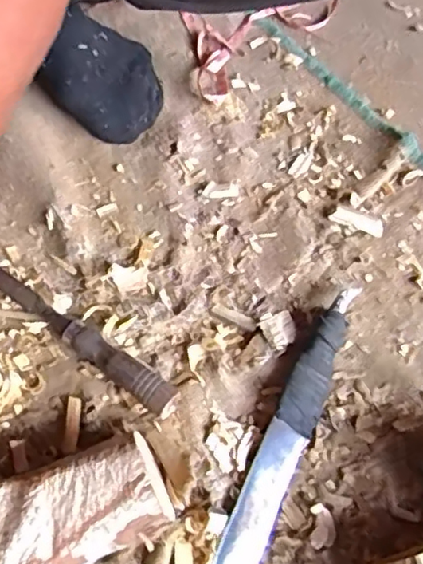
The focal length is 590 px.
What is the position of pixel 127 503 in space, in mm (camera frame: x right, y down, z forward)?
(-57, 149, 412)

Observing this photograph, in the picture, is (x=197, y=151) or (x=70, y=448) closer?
(x=70, y=448)

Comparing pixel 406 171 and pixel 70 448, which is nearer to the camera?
pixel 70 448

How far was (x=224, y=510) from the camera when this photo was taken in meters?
0.464

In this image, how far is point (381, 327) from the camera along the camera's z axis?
1.705 feet

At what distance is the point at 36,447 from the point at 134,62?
1.198 feet

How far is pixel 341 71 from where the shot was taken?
614 mm

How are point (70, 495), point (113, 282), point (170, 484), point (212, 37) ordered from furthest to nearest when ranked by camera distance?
point (212, 37) > point (113, 282) > point (170, 484) > point (70, 495)

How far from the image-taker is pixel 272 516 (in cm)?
47.1

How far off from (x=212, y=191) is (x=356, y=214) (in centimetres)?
13.7

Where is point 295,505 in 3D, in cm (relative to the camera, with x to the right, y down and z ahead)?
(6.5, 17.4, 47.3)

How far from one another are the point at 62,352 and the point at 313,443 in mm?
221

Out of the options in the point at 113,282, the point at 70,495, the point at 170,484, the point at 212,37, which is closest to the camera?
the point at 70,495

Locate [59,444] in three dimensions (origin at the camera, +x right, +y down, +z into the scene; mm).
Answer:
(-119, 127, 474)

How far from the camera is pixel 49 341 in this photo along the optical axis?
50.9cm

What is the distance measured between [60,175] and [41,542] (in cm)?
31.5

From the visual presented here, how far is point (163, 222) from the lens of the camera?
1.801 ft

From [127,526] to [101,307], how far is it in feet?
0.588

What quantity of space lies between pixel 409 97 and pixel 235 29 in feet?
0.650

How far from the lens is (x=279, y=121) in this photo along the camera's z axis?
588 millimetres

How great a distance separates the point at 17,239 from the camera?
1.772 feet

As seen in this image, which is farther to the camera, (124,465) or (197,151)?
(197,151)

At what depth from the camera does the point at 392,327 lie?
0.519 meters
